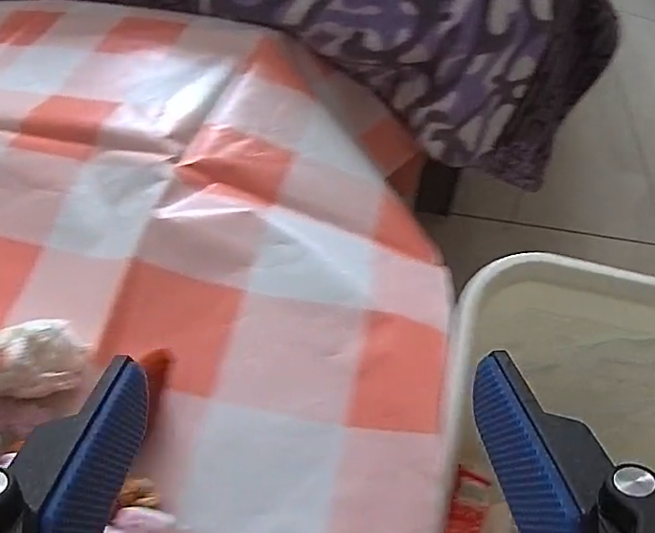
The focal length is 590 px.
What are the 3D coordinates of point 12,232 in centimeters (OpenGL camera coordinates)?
(-16.9, 1.6, -28.5)

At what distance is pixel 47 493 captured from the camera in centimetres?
7.4

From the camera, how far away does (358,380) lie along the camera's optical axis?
0.246 meters

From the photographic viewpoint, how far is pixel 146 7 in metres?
0.443

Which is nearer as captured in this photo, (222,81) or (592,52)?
(222,81)

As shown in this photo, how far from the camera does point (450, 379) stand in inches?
9.66

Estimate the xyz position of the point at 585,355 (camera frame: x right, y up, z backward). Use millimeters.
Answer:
(152, -54, -323)

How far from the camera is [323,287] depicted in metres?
0.274

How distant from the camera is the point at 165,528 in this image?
0.169 metres

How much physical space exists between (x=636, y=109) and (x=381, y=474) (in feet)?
2.583

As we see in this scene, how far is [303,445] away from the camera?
229 millimetres

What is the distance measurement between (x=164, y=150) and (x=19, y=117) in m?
0.108

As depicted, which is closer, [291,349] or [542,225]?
[291,349]

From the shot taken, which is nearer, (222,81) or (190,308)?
(190,308)

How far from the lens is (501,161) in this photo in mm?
481

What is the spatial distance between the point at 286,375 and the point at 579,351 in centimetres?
18.0

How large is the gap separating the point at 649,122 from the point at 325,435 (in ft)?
2.536
